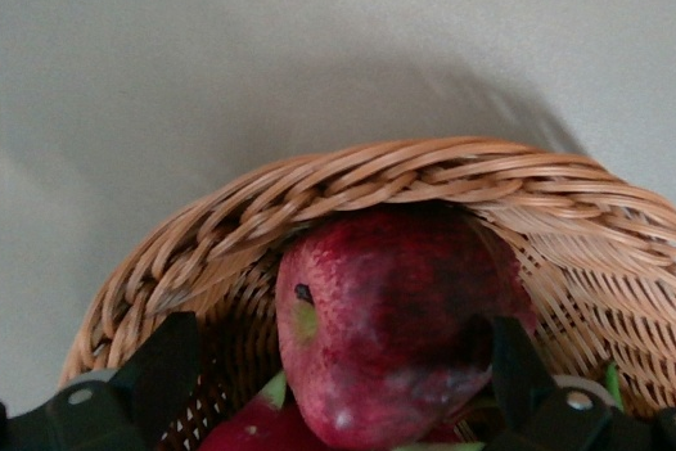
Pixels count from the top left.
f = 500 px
What's the straight-line gap from fingertip to the point @ x=391, y=343 (meters)? Answer in a sentence. The gap between the jaw tips and the point @ x=391, y=343 is about 0.035m.
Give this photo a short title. Reaching into the Wicker Basket
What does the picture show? A dark red fruit-like object sits in a woven wicker basket on a pale surface, with black gripper fingers around it.
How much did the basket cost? The photo doesn't show the basket's price, so I can't tell.
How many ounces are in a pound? 16 ounces
